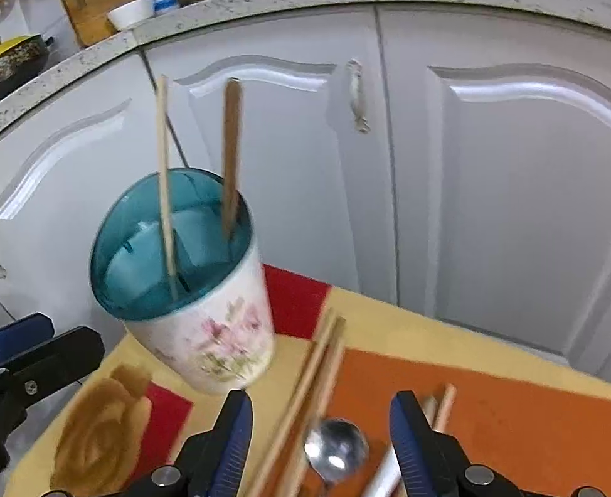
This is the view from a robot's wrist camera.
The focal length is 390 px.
Could you estimate how far the metal spoon near (334, 452) is from the camera? -> Around 219 millimetres.
What depth does the camera see the teal divided insert near (129, 265) at? -> Depth: 278 millimetres.
How far off is the brown chopstick near (231, 153) from whoever took this picture? -> It's roughly 235 millimetres from the lens.
Does point (470, 9) fall at a range of less than 100 millimetres from the camera? -> No
Need depth of the pale chopstick near (165, 186) from the camera. -> Roughly 277 millimetres.
Point (527, 329) closer than 1000 millimetres to the lens? -> Yes
How far back from the lens is point (335, 160)? -> 602 millimetres, roughly.
For the log: distance between point (243, 15) and the metal spoon near (334, 452)? -> Roughly 529 millimetres in a straight line.
